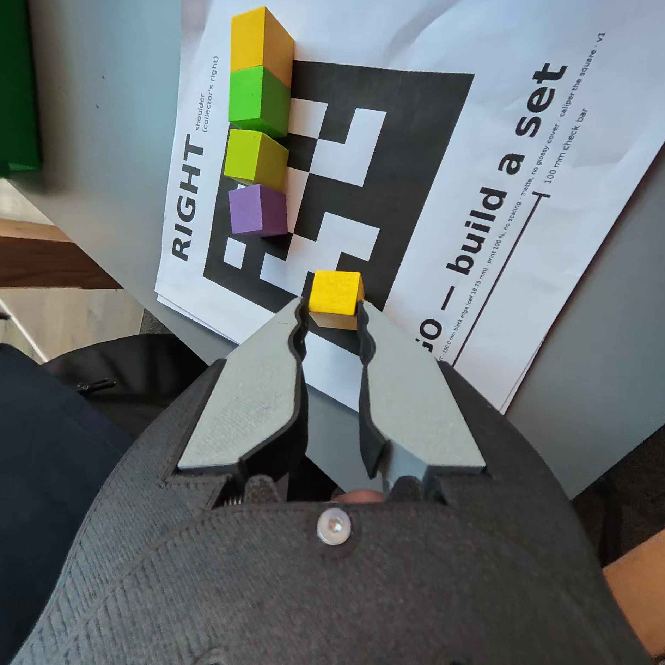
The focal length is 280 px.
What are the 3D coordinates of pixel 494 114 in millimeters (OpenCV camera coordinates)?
(74, -99, 129)

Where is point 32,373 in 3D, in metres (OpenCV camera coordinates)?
(-0.238, 0.033, 0.226)

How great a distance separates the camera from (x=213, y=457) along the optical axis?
65mm

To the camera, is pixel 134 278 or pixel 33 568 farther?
pixel 134 278

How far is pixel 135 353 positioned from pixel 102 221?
13.7 cm

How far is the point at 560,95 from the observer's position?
0.387 ft

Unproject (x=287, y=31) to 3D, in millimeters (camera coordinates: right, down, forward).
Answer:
(-27, -179, 169)

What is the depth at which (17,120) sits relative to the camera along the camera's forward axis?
0.298m

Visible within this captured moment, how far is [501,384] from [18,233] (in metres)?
1.369

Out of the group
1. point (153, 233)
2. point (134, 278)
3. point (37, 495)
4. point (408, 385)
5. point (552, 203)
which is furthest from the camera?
point (134, 278)

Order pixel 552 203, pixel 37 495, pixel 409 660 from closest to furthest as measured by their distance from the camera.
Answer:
pixel 409 660 < pixel 552 203 < pixel 37 495

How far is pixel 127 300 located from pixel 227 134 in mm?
1670

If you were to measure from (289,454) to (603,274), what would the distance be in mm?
146

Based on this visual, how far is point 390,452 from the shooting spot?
0.069 meters

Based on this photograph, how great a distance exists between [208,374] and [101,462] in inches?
7.25

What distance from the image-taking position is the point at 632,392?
0.121 meters

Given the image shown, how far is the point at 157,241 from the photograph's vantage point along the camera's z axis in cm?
25.3

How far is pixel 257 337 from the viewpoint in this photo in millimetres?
105

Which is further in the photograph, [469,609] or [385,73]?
[385,73]

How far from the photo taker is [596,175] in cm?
11.6

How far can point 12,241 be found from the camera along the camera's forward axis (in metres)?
0.877

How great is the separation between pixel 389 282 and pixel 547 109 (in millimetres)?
98

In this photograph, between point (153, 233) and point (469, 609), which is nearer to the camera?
point (469, 609)
